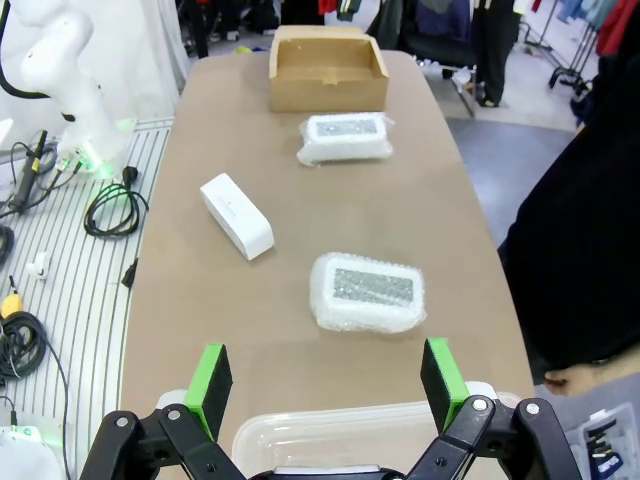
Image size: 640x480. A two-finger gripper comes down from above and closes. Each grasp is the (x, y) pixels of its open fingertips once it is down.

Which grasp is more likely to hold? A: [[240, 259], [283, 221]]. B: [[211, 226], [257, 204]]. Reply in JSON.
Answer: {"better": "B", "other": "off_balance"}

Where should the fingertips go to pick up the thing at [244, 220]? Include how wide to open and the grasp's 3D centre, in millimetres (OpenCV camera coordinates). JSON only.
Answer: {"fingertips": [[215, 233], [256, 201]], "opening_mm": 83, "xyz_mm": [-127, -48, 544]}

